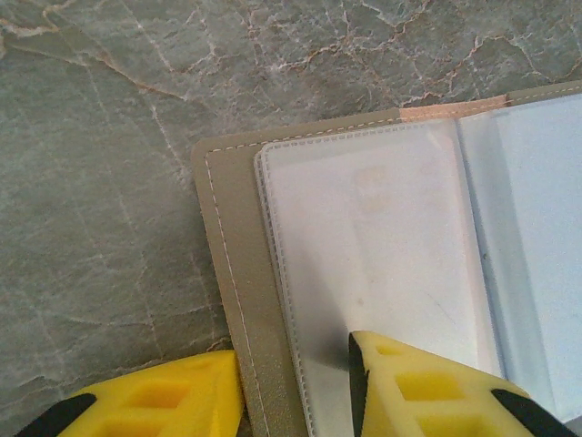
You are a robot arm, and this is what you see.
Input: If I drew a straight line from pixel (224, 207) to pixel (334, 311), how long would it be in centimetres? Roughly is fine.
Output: 4 cm
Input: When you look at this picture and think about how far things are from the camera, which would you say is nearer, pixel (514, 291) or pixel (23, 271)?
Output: pixel (23, 271)
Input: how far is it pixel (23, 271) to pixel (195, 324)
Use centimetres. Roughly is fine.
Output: 4 cm
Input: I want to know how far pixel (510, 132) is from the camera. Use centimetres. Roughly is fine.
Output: 11 cm
